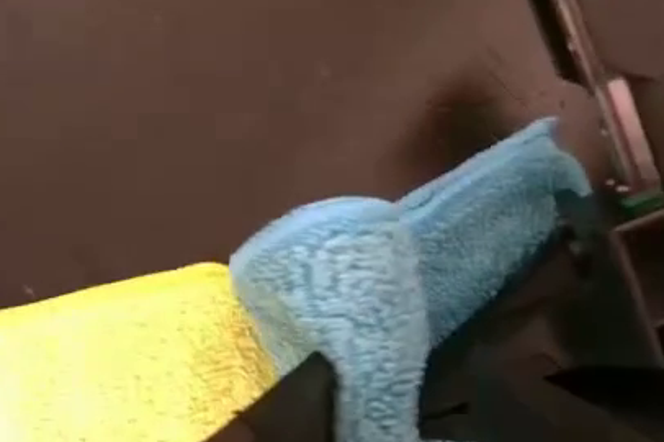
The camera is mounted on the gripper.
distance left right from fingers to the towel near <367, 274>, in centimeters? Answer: left 0.7cm
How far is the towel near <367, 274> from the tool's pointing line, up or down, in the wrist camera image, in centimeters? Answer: up 1.7cm
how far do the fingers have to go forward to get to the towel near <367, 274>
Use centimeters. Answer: 0.9cm
